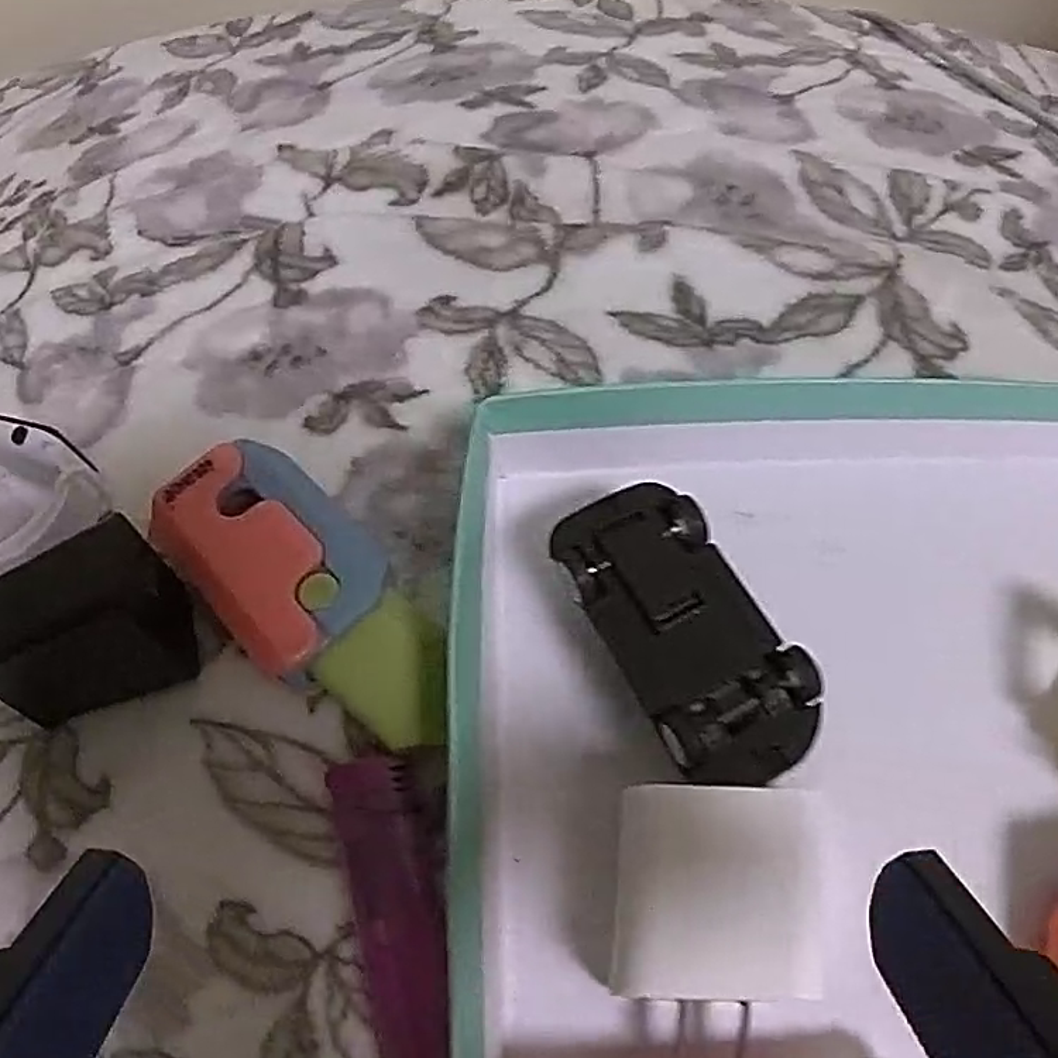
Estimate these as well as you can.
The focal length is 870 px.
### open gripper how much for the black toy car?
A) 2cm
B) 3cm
B)

